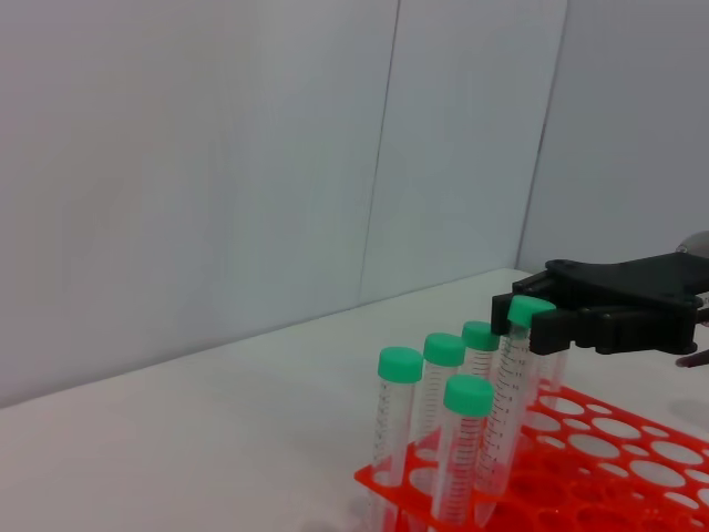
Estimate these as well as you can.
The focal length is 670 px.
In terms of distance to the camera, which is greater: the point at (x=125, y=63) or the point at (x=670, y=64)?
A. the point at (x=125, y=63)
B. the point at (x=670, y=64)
B
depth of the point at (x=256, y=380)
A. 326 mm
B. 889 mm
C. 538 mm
C
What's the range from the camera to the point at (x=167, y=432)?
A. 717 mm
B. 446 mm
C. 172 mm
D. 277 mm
B
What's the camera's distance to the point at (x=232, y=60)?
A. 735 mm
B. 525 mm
B
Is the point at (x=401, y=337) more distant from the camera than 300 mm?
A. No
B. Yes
B
